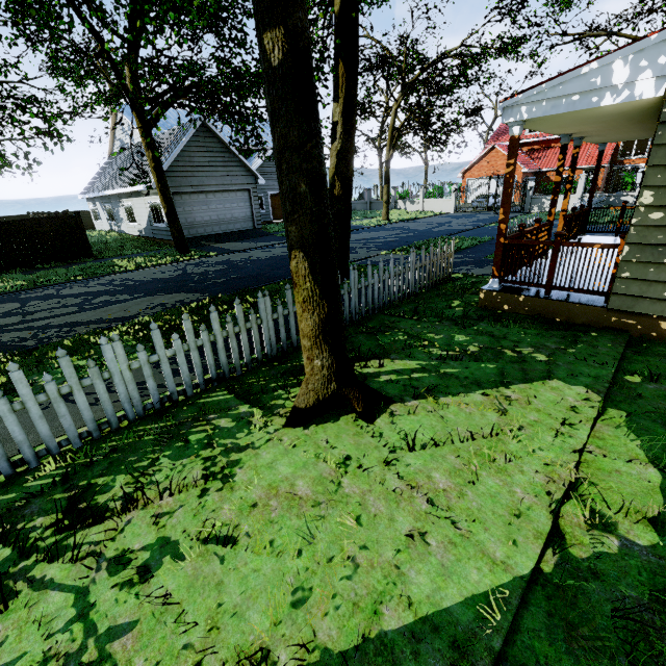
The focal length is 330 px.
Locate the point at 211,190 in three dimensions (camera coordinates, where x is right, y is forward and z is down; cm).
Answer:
(-721, 1980, -844)

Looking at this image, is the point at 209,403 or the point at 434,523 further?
the point at 209,403

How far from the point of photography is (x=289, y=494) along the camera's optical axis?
2.79 metres

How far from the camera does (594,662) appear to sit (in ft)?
5.61

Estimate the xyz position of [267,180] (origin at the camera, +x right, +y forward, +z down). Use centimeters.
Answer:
(-540, 2762, -1265)

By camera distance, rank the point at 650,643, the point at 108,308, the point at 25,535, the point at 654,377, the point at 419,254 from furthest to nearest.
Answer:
the point at 419,254
the point at 108,308
the point at 654,377
the point at 25,535
the point at 650,643

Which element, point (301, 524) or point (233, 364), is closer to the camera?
point (301, 524)

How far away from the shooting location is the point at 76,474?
3.24m

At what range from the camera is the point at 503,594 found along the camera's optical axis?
2.00 m

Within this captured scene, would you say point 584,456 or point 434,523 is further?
point 584,456

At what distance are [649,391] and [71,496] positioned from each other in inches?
238

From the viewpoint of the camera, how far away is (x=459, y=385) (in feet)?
13.6

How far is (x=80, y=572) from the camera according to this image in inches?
90.9

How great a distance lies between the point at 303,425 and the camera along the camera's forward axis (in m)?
3.63

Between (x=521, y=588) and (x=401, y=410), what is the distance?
6.21 ft

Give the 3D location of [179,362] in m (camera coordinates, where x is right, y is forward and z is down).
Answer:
(-1.95, 4.22, 0.38)

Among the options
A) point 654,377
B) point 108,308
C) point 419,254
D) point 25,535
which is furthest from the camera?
point 419,254

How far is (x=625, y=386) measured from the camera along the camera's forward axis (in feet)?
12.5

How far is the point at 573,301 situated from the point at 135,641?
22.1 ft

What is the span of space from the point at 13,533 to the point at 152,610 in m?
1.56

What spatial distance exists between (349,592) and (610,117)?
25.3ft

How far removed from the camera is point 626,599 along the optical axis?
197 centimetres

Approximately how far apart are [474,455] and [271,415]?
2.16 m
